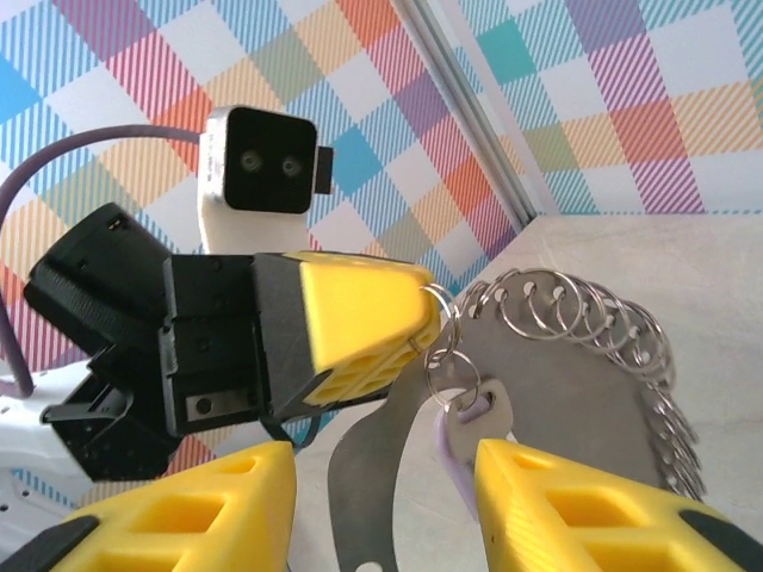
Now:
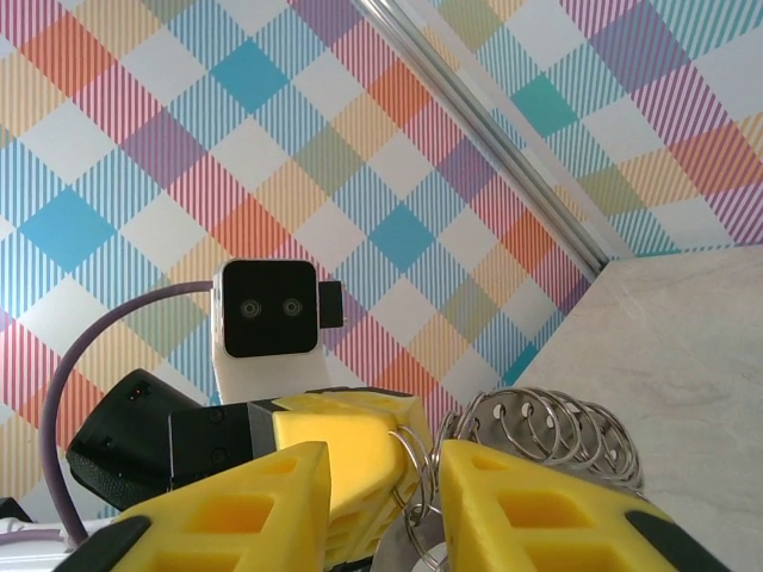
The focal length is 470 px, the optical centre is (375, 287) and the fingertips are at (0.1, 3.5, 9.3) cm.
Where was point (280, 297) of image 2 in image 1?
[281, 154]
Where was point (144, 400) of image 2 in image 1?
[123, 234]
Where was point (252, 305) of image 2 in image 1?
[252, 158]
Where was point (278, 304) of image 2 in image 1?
[278, 161]
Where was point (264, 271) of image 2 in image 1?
[268, 123]
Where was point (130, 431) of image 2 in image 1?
[107, 261]
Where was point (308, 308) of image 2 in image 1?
[305, 170]
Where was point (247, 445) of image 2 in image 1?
[249, 296]
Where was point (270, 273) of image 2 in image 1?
[273, 127]
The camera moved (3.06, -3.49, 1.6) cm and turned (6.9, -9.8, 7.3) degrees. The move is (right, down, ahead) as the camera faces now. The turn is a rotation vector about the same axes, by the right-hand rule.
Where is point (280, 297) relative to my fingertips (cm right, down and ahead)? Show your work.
Same point in image 1: (281, 154)
Lens distortion: small
With the camera's turn undone = (281, 154) rotated by (-6.9, 9.8, -7.3) degrees = (352, 223)
Parallax in y = 223 - 297 = -74 px
Pixels from centre = 223 - 287 = -64 px
Depth = (focal length × move down - pixels from centre × move ahead) / parallax = (470 × (-3.49) - (-64) × 1.6) / (-74) = (-1640.3 - (-102.4)) / (-74) = -1537.9 / (-74) = 20.8 cm
Right of the camera = (x - centre x) × depth / focal length = (280 - 375) × 20.8 / 470 = -4.2 cm
Down from the camera = (y - centre y) × depth / focal length = (297 - 287) × 20.8 / 470 = 0.4 cm
From the fingertips = (right, down, depth) - fingertips = (-4.2, 0.4, 20.8) - (0.1, 3.5, 9.3) = (-4.3, -3.1, 11.5) cm
Would closing now pinch that exact spot? no
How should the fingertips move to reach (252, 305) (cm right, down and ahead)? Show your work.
Same point in image 1: (252, 158)
Lens distortion: small
With the camera's turn undone = (252, 158) rotated by (-6.9, 9.8, -7.3) degrees = (326, 231)
Parallax in x = 326 - 252 = 74 px
Pixels from centre = 326 - 375 = -49 px
Depth = (focal length × move right - pixels from centre × move ahead) / parallax = (470 × 3.06 - (-49) × 1.6) / 74 = (1438.2 - (-78.4)) / 74 = 1516.6 / 74 = 20.5 cm
Right of the camera = (x - centre x) × depth / focal length = (252 - 375) × 20.5 / 470 = -5.4 cm
Down from the camera = (y - centre y) × depth / focal length = (305 - 287) × 20.5 / 470 = 0.8 cm
From the fingertips = (right, down, depth) - fingertips = (-5.4, 0.8, 20.5) - (0.1, 3.5, 9.3) = (-5.5, -2.7, 11.2) cm
Would closing now pinch that exact spot? no
